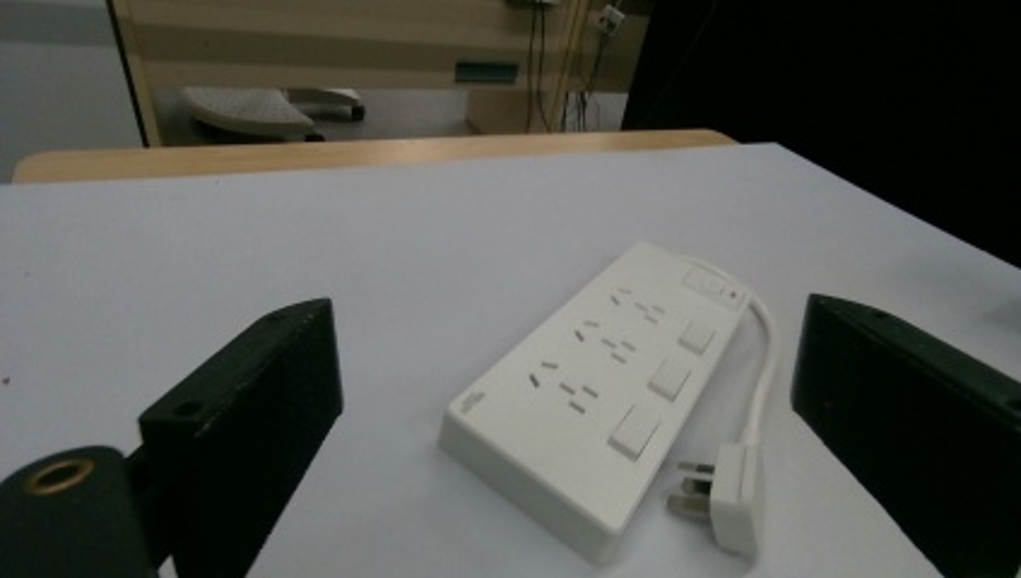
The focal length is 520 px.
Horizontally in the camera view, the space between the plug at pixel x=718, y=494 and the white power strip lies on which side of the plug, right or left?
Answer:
Left.
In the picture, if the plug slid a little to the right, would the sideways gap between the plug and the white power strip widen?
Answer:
Yes.
